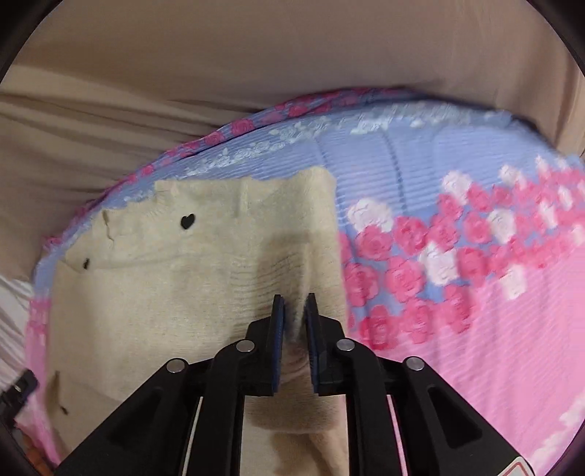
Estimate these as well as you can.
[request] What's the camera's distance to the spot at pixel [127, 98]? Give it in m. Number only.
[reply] 0.177
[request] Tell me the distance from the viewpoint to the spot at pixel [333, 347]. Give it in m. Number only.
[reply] 0.077
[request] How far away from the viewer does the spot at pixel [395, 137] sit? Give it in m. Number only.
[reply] 0.215
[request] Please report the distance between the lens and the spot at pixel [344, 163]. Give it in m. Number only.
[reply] 0.213
